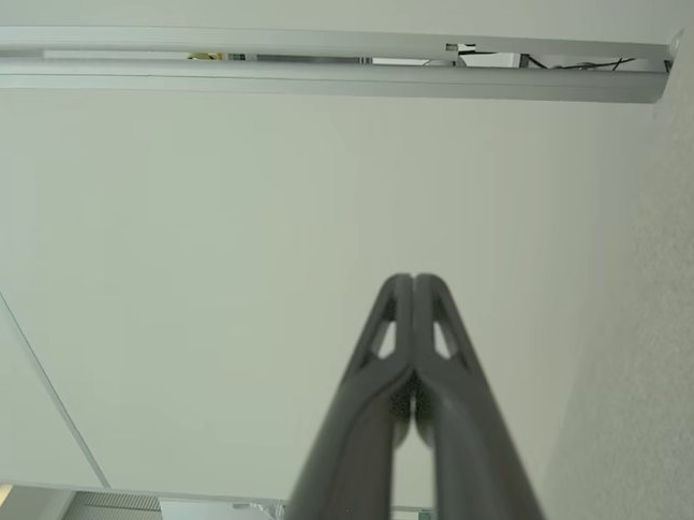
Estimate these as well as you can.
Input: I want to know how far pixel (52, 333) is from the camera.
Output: Depth: 1.084 m.
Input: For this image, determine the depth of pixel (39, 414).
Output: 1.249 m or so.
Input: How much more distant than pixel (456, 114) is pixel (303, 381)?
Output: 0.358 m behind.
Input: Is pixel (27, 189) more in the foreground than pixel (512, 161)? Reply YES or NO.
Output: NO
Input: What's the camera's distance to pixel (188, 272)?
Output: About 0.923 m from the camera.
